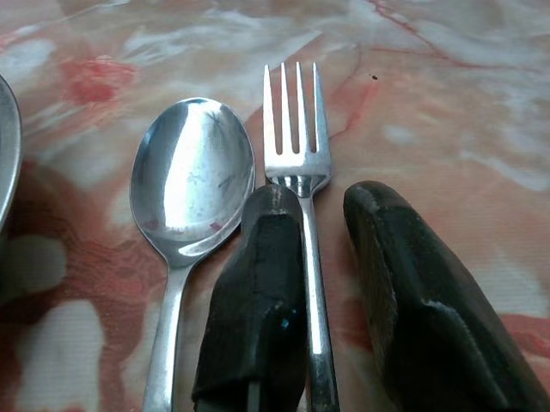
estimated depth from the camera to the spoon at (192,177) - 0.10 m
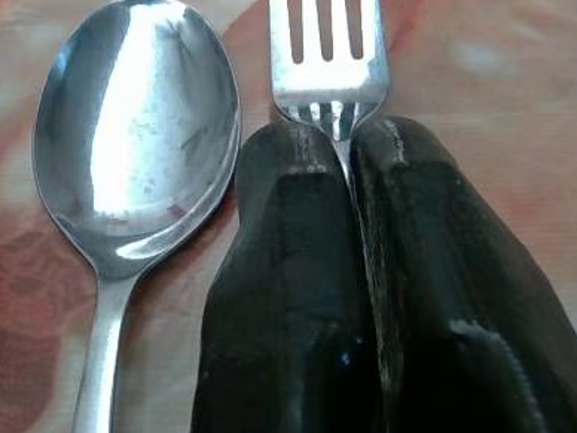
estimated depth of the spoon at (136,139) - 0.10 m
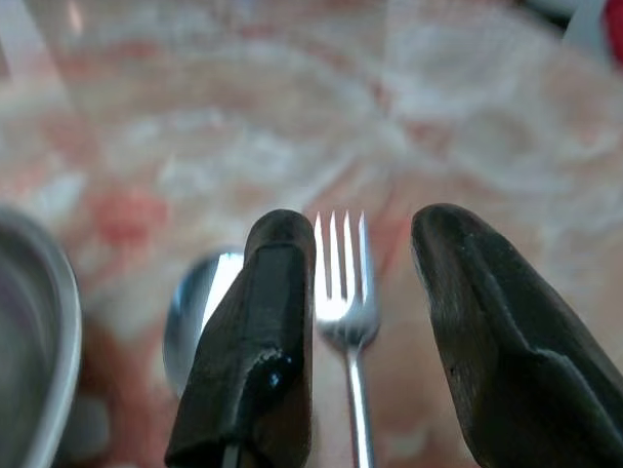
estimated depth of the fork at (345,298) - 0.15 m
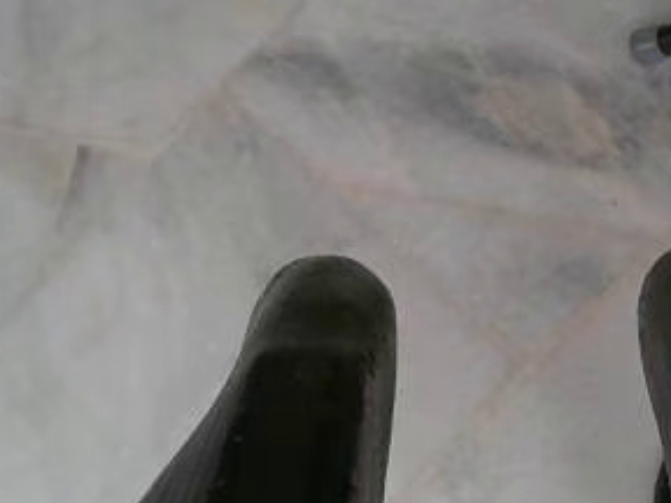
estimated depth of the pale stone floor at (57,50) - 0.74 m
